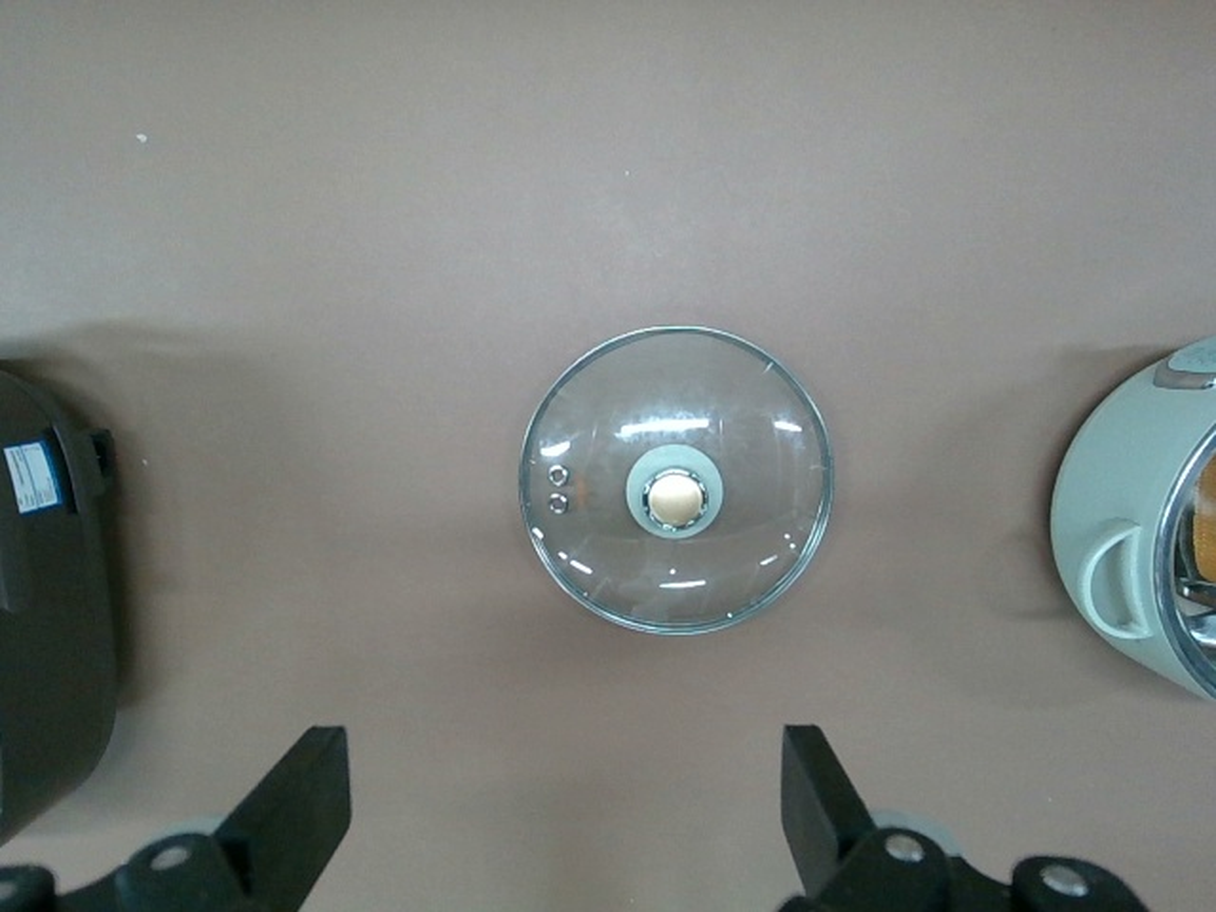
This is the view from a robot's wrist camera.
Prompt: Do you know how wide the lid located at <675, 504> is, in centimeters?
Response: 23.7 cm

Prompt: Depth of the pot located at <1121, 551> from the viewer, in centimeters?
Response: 45.5 cm

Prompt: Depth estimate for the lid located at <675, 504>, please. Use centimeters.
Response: 53.5 cm

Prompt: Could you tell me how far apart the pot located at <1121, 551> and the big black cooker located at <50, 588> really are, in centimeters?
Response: 70.3 cm

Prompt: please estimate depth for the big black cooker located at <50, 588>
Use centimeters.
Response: 49.7 cm

